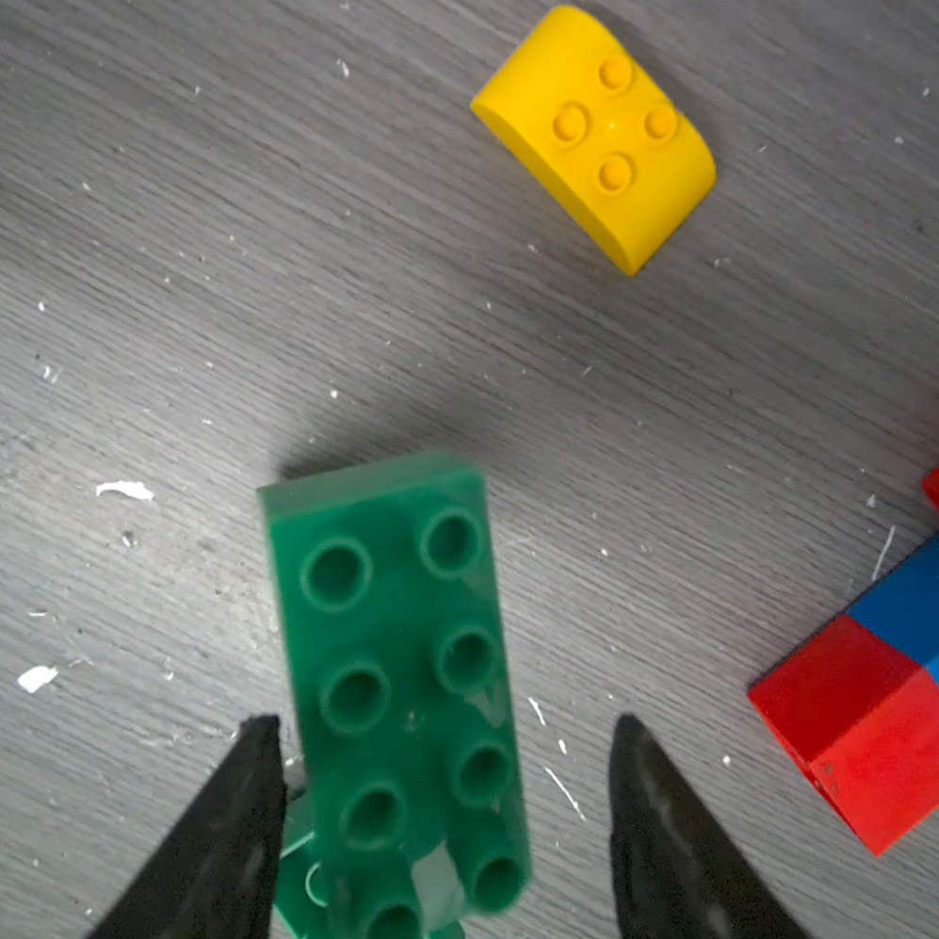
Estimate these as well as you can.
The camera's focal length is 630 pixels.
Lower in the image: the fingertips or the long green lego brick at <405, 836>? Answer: The long green lego brick at <405, 836>.
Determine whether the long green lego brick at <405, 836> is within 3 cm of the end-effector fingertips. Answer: Yes.
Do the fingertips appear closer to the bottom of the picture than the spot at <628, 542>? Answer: Yes.
